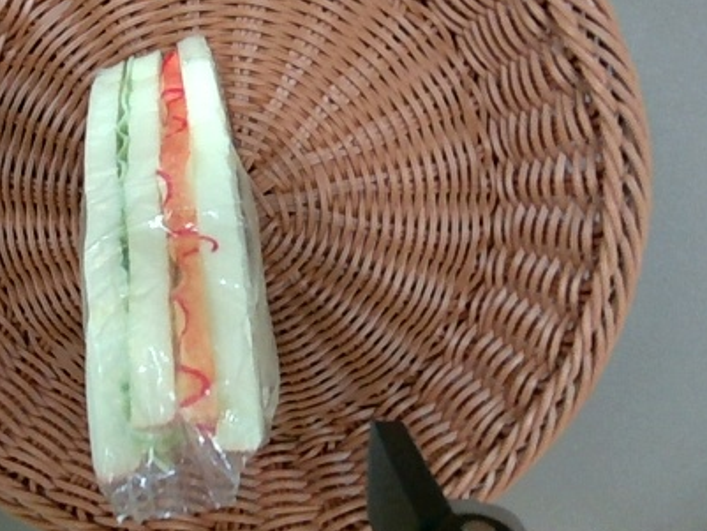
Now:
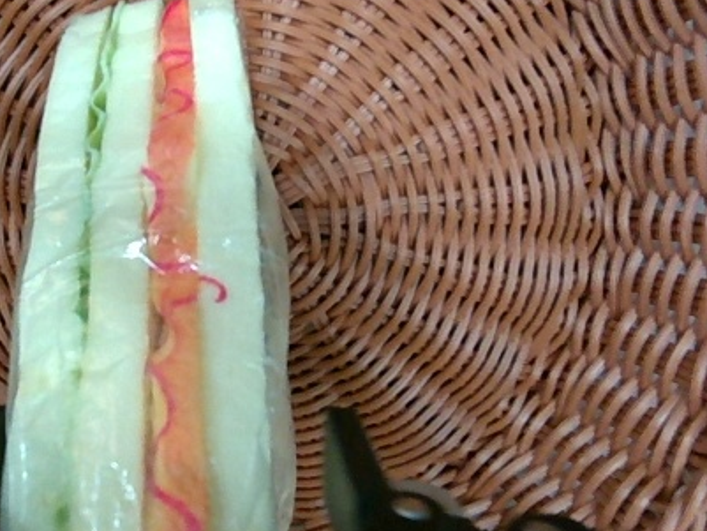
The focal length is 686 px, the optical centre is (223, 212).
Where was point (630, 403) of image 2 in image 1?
[523, 316]
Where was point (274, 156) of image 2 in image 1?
[249, 157]
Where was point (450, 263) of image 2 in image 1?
[385, 225]
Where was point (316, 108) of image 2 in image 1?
[276, 121]
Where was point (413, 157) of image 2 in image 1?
[349, 150]
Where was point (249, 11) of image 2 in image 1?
[222, 55]
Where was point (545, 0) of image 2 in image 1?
[435, 30]
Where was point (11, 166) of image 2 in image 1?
[58, 181]
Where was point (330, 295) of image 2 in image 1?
[300, 257]
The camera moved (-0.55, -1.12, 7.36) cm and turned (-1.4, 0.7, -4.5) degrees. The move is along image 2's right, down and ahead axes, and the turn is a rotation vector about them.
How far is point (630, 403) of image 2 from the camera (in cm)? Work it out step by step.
Same point in image 1: (523, 316)
Lens distortion: small
With the camera's turn undone = (523, 316) rotated by (1.4, -0.7, 4.5) degrees = (504, 321)
Shift in x = 504 - 630 = -126 px
Pixels from centre = 504 - 223 = 281 px
Depth = (focal length * move right - pixels from centre * move ahead) / shift = (686 * (-0.55) - 281 * 7.36) / (-126) = (-377.3 - 2068.16) / (-126) = -2445.46 / (-126) = 19.4 cm
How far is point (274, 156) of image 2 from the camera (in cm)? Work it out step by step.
Same point in image 1: (249, 157)
Lens distortion: small
With the camera's turn undone = (249, 157) rotated by (1.4, -0.7, 4.5) degrees = (246, 142)
Shift in x = 246 - 274 = -28 px
Pixels from centre = 246 - 223 = 23 px
Depth = (focal length * move right - pixels from centre * move ahead) / shift = (686 * (-0.55) - 23 * 7.36) / (-28) = (-377.3 - 169.28) / (-28) = -546.58 / (-28) = 19.5 cm
